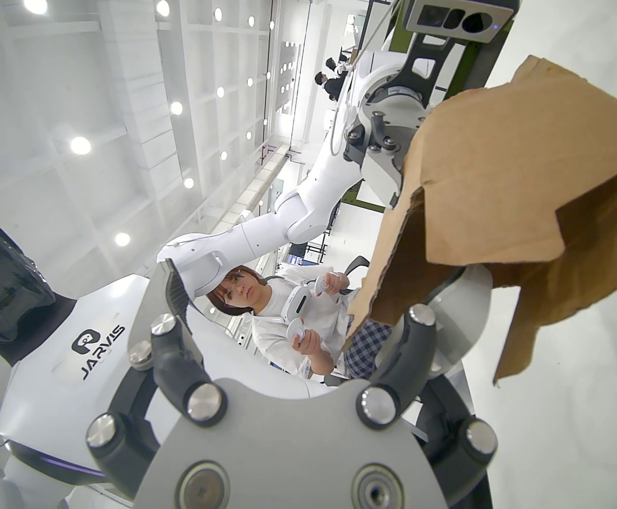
pixel 236,275 depth from viewpoint (cm)	88.6
pixel 126,402 distance from lens (cm)	6.7
est. distance pixel 236,275 to pixel 81,17 (cm)	447.9
measured depth of pixel 209,166 (cm)	524.2
measured depth of pixel 483,33 (cm)	13.6
depth to pixel 81,17 (cm)	261.8
distance from camera to pixel 178,124 (cm)	439.0
pixel 340,393 camera range (cm)	6.1
